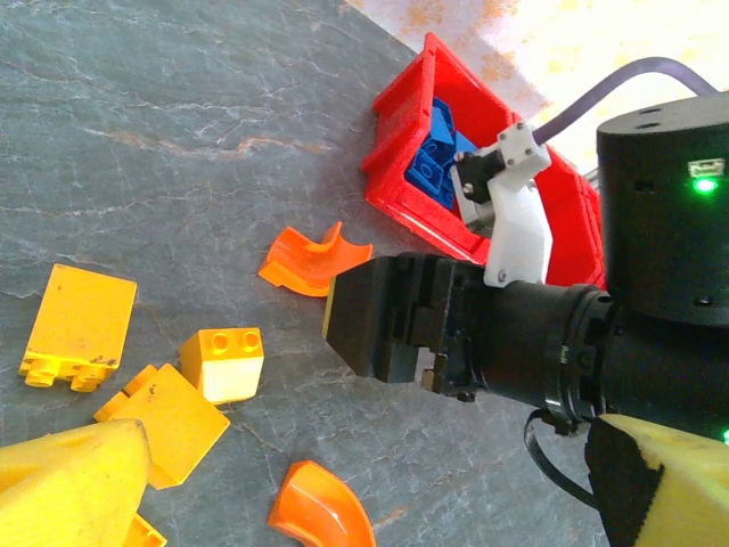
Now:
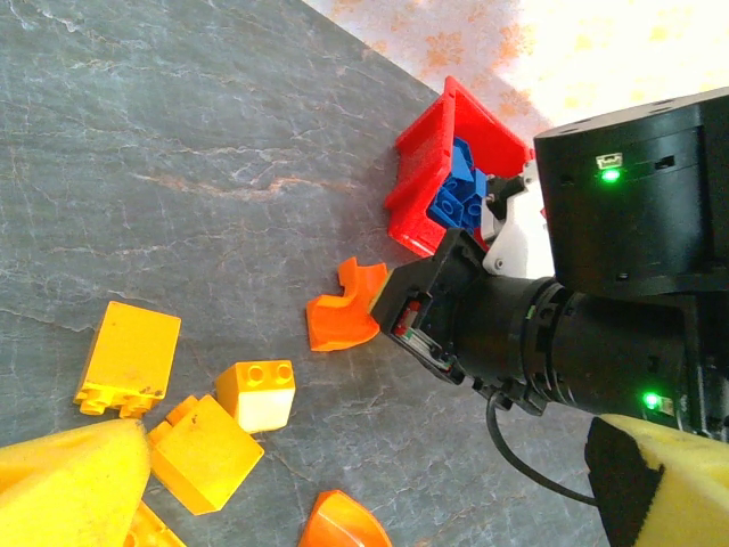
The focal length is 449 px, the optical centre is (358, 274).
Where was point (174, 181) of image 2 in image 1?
[132, 138]
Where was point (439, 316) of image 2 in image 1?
moved
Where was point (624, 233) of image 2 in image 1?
moved
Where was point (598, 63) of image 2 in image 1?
[583, 24]
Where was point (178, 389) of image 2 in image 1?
[136, 358]
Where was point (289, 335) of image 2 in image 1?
[259, 302]
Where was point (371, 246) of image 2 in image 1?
[347, 211]
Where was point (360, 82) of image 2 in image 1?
[336, 39]
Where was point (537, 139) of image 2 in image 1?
moved
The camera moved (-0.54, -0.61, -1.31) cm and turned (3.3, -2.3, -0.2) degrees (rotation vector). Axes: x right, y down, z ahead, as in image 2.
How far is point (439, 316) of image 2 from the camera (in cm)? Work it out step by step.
Match in image 1: it moved, so can't triangulate
Depth by eye ≈ 23.1 cm
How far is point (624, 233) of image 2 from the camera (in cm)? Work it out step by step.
Match in image 1: it moved, so can't triangulate
Depth by eye ≈ 14.8 cm
